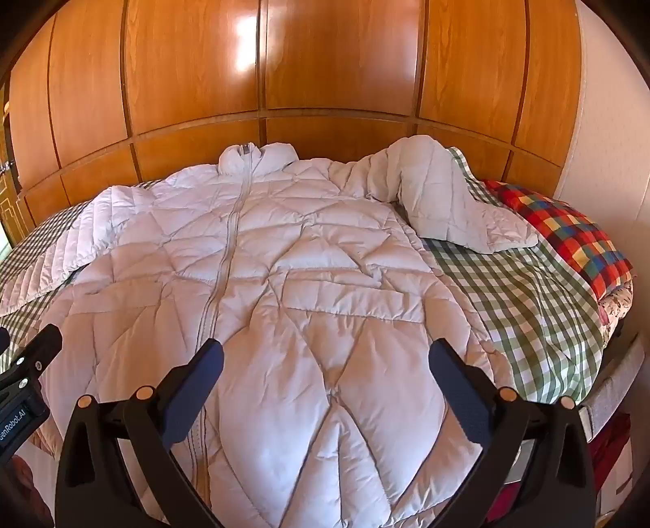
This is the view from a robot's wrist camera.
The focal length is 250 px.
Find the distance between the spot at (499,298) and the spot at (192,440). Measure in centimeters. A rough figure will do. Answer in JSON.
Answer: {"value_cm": 39}
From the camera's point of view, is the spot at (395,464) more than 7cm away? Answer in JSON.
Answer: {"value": true}
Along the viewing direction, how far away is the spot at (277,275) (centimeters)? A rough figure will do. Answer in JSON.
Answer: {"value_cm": 26}
